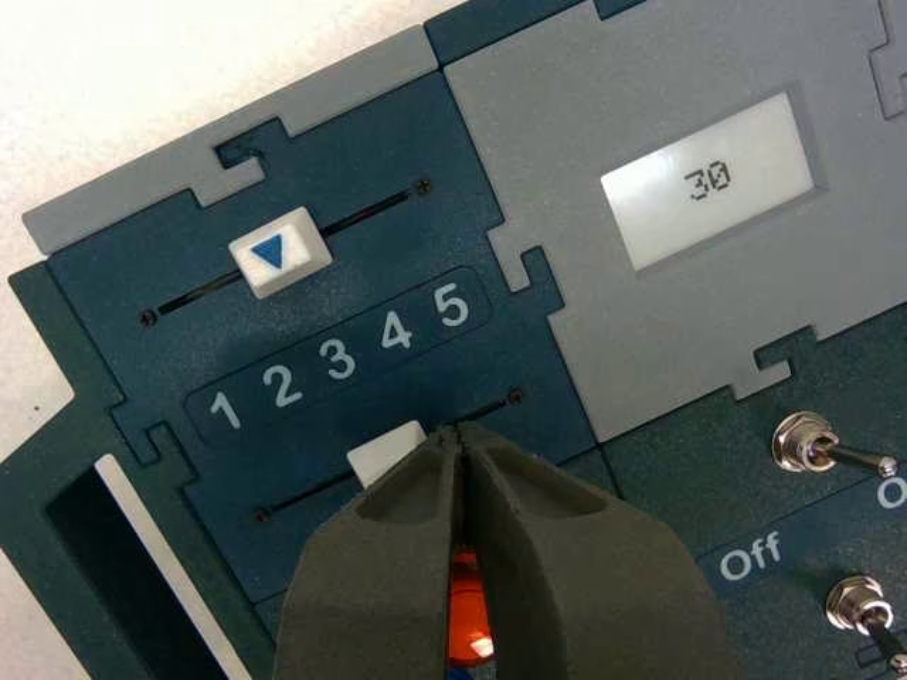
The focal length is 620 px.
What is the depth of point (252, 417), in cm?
15.0
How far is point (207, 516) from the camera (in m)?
0.154
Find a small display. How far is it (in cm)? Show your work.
Location: (692, 190)
Opposite edges: (618, 223), (801, 139)
Apparent size = √((801 - 618)² + (223 - 139)²) = 201 px
Physical size ≈ 4.9 cm
Depth = focal length × physical size / apparent size = 620 × 4.9 / 201 = 15.1 cm
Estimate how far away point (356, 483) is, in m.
0.155
